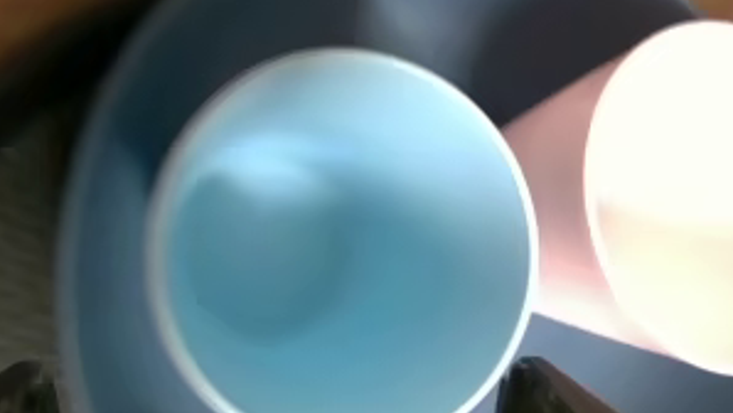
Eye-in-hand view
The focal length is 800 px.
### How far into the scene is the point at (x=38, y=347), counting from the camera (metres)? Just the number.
0.213

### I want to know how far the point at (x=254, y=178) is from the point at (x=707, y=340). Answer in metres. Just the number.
0.120

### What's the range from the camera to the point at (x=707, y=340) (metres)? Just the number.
0.182

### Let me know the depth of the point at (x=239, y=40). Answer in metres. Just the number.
0.201

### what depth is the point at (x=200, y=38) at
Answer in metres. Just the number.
0.192

